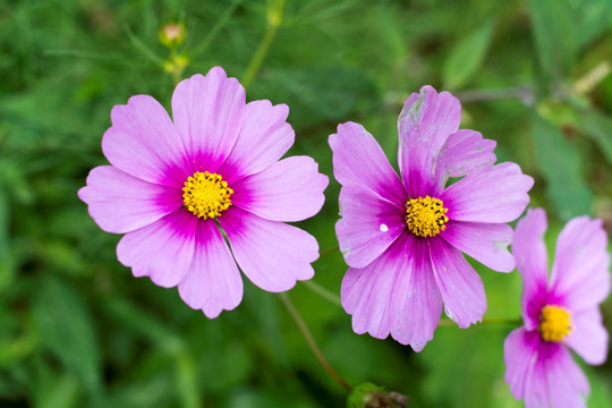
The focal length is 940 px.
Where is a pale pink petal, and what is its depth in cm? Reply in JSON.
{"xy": [532, 263], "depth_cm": 28.0}
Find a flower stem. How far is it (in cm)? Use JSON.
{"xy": [312, 341], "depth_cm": 27.0}
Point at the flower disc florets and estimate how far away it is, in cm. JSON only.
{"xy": [206, 195], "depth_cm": 26.0}
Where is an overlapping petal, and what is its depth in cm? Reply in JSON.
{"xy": [414, 296], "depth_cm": 25.4}
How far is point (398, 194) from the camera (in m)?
0.27
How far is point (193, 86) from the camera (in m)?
0.26
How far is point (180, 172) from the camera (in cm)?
26.5
